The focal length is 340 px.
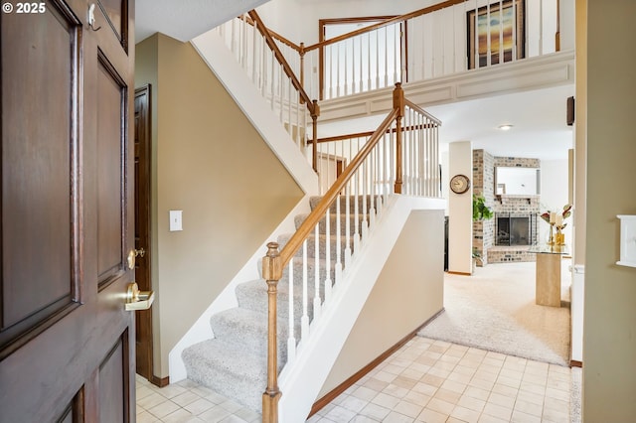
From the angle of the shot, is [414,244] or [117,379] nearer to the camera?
[117,379]

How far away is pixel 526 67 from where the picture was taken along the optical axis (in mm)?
3598

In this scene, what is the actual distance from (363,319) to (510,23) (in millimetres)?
5078

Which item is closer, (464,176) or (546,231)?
(464,176)

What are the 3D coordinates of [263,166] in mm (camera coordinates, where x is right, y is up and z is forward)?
(-484, 404, 3016)

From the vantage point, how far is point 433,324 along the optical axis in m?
3.66

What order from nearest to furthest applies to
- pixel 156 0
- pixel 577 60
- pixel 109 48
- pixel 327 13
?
pixel 109 48, pixel 156 0, pixel 577 60, pixel 327 13

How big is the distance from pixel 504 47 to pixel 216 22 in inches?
188

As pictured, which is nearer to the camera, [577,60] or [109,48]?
[109,48]

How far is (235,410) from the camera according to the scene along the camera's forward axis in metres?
2.03

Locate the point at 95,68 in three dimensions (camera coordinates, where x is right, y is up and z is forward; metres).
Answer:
(-0.47, 0.30, 0.71)

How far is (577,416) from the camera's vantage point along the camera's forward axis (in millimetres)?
1988

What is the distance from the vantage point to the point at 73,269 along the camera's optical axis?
2.01 ft

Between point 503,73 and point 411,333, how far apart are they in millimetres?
2952

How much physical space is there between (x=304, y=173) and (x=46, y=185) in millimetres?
2967

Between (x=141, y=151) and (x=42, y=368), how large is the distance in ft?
7.10

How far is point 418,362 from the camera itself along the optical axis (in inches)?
109

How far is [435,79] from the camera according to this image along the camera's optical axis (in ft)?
13.5

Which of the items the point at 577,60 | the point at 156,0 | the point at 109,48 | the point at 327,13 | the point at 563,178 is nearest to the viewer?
the point at 109,48

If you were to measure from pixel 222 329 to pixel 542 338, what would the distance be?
2969 millimetres

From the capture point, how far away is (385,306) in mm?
2783

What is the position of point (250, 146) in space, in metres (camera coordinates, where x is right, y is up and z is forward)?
(-0.58, 0.56, 2.90)

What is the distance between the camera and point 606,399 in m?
1.04
